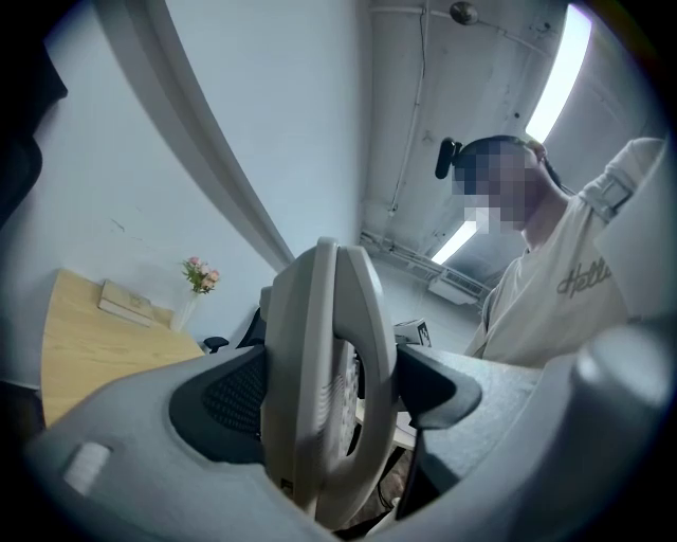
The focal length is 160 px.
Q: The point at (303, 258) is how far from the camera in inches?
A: roughly 4.2 in
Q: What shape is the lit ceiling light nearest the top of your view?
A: It is a long, narrow strip.
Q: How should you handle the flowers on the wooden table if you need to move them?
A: Hold the vase gently and keep it upright.
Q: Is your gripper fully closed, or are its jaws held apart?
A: Its jaws are held apart, with an object between them.
